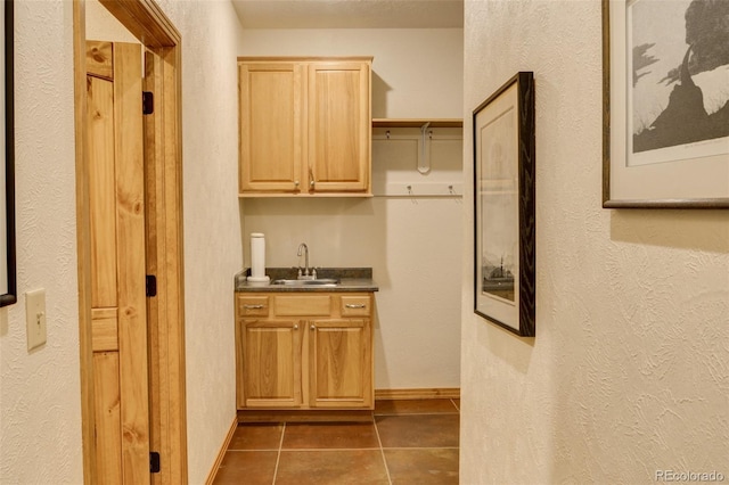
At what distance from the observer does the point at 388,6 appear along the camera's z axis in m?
3.77

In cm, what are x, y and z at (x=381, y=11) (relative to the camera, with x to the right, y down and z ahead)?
(12, -166, 387)

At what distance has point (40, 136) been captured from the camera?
1171 millimetres

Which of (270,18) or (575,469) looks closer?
(575,469)

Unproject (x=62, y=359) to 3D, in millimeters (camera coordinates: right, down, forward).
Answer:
(-713, 275, 1271)

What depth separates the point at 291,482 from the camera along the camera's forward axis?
2.91m

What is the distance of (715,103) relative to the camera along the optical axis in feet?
2.52

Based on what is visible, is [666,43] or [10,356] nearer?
[666,43]

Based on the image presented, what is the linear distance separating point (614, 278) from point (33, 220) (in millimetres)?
1196

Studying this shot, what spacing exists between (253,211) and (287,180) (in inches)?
18.0

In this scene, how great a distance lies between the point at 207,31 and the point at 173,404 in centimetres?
194

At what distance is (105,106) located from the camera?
87.0 inches

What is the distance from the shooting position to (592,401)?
1.14 meters

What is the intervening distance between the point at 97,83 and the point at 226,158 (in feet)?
4.18

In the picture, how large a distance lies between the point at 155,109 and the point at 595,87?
1.77 metres

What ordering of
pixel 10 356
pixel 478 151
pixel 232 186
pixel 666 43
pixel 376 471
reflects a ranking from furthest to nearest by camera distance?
pixel 232 186
pixel 376 471
pixel 478 151
pixel 10 356
pixel 666 43

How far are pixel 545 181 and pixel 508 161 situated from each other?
216 mm

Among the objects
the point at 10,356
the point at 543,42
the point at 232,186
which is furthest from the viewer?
the point at 232,186

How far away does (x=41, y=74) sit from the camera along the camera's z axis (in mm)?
1178

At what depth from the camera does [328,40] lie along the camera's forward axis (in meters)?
4.20

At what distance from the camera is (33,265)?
114 cm

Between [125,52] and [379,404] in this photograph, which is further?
[379,404]

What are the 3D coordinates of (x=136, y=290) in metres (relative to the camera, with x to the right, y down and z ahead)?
(-0.95, 0.20, 2.24)
